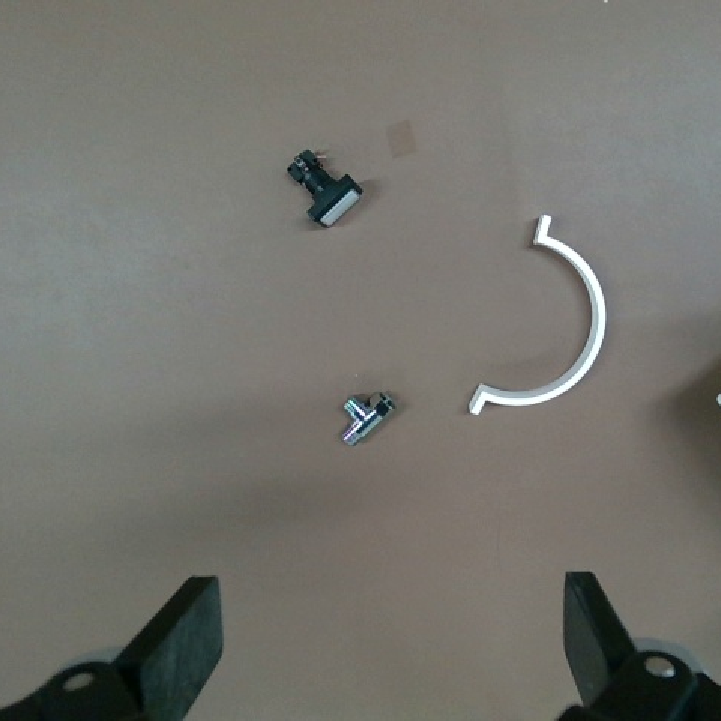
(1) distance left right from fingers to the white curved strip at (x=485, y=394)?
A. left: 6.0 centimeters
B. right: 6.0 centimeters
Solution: B
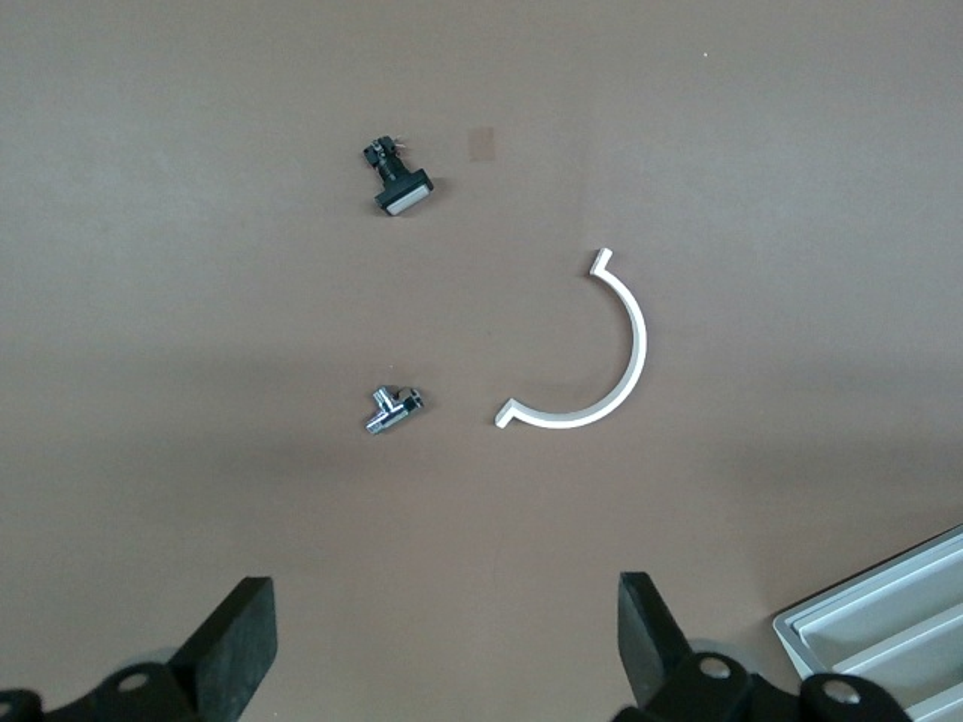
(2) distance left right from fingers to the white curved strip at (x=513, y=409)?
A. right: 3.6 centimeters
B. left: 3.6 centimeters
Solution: A
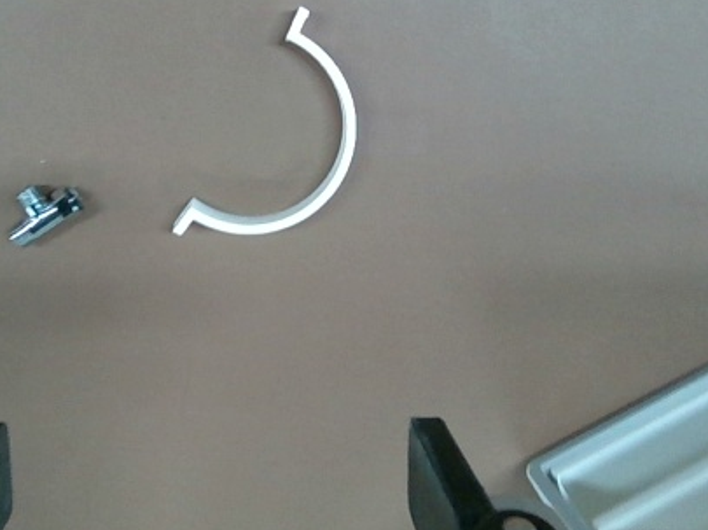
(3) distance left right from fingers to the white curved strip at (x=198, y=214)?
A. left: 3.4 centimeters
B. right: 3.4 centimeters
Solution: A
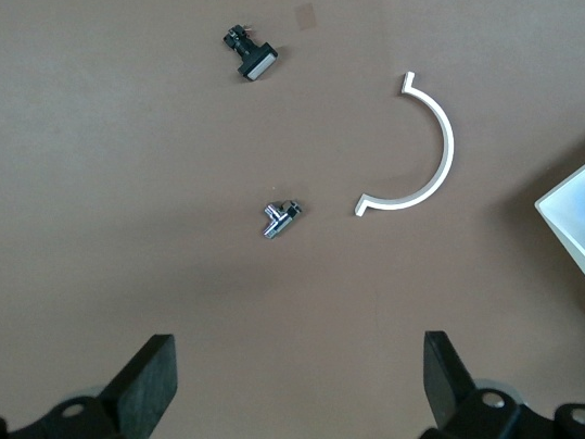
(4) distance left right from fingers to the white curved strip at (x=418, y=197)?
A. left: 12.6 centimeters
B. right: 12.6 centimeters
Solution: B
